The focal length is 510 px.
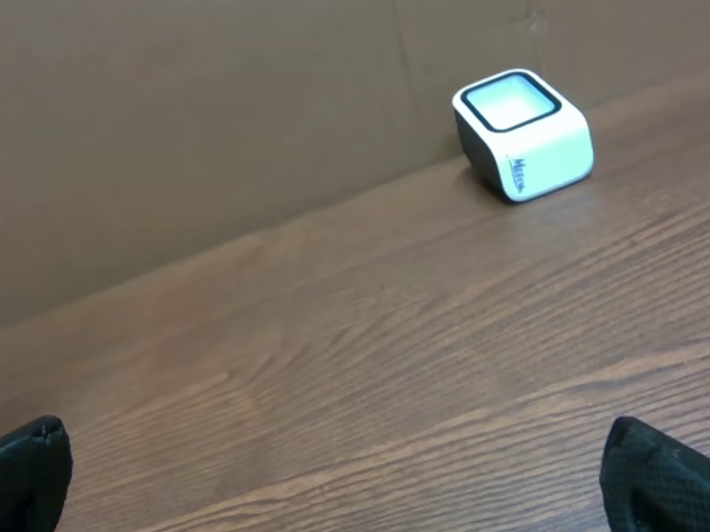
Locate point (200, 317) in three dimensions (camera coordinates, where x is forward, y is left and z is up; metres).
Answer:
(0.491, 0.153, -0.051)

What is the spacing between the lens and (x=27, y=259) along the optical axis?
0.615 meters

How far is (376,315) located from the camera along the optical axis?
0.408 meters

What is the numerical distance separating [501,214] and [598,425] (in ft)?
0.812

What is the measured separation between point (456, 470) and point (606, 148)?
0.391 metres

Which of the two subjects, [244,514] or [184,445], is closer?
[244,514]

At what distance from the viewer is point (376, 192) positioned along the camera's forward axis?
612 millimetres

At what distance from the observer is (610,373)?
0.970 ft

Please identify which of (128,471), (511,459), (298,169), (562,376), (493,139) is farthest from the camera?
(298,169)

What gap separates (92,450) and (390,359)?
0.778ft

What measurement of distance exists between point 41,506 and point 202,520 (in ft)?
0.784

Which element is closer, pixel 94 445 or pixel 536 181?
pixel 94 445

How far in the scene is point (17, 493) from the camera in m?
0.076

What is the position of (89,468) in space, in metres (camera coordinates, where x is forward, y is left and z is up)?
(0.356, 0.194, -0.148)

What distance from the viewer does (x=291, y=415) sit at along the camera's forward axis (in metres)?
0.342

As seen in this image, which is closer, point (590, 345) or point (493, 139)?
point (590, 345)

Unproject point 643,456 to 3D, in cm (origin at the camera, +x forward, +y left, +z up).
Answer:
(8.0, -4.4, -2.9)

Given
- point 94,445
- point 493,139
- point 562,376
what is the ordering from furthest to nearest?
point 493,139, point 94,445, point 562,376

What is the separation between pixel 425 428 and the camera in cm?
30.1

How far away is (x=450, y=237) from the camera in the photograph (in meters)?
0.474

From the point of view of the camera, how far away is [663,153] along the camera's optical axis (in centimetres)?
48.2

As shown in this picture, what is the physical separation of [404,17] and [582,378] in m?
0.427

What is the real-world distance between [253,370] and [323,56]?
356 mm
